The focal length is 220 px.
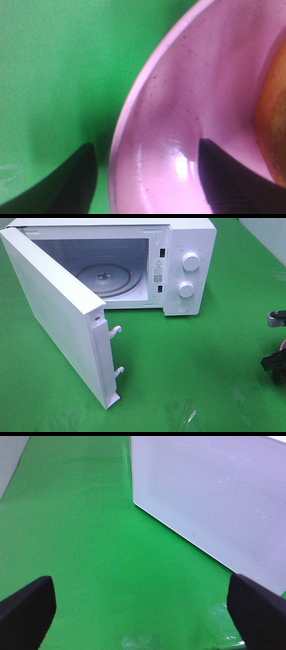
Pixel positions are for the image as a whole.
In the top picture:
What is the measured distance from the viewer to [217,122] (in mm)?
122

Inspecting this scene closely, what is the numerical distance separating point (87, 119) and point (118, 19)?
5.4 centimetres

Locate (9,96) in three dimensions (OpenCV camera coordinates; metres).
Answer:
(-0.067, -0.001, 0.112)

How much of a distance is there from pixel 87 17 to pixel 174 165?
90 mm

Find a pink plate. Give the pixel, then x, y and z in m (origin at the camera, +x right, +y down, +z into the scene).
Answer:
[178,89], at (0.018, -0.005, 0.114)

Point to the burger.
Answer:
[273, 120]

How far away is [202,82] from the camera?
4.50 inches

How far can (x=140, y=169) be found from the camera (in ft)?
0.40

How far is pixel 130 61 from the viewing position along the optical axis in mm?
115

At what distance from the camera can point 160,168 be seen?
4.89 inches

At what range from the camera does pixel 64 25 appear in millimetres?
108

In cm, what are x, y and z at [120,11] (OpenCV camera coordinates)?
(-1.1, -4.2, 10.8)

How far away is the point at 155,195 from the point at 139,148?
3.1 centimetres

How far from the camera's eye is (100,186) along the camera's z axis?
13.2cm

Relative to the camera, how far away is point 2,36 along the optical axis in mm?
105
